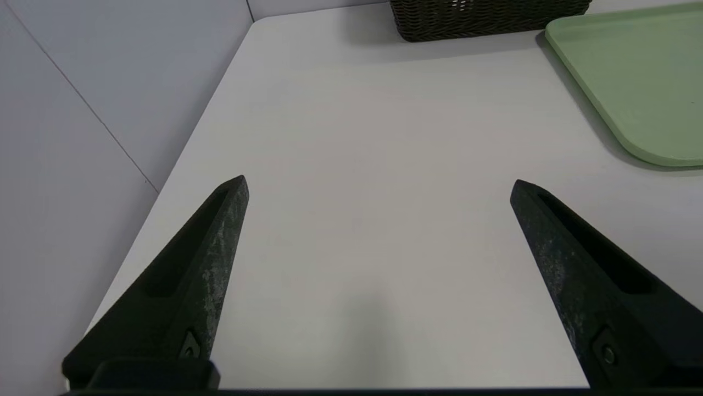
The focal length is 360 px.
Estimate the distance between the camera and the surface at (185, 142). Approximately 0.417m.
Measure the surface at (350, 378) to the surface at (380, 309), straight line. Somewhere around 0.046m.
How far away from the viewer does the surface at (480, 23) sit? Roughly 0.449m from the viewpoint.
